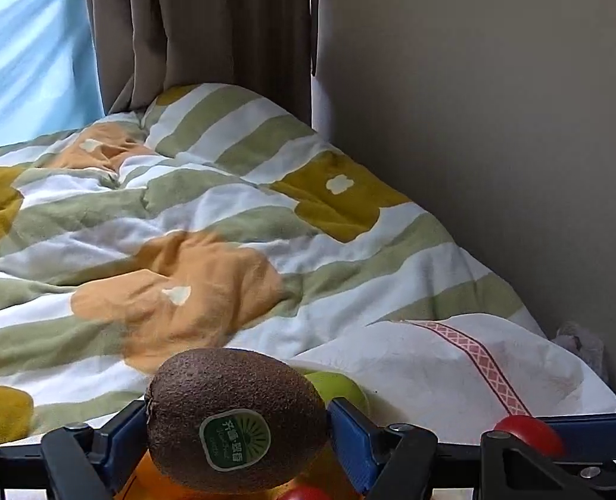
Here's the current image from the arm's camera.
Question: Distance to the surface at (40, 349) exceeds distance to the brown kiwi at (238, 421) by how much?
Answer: 34.5 cm

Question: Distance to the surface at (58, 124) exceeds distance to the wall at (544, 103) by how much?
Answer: 46.6 cm

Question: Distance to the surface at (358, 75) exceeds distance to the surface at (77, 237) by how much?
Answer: 49.9 cm

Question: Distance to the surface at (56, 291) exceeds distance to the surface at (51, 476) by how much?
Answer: 49.1 cm

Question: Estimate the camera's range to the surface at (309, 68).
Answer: 125.5 cm

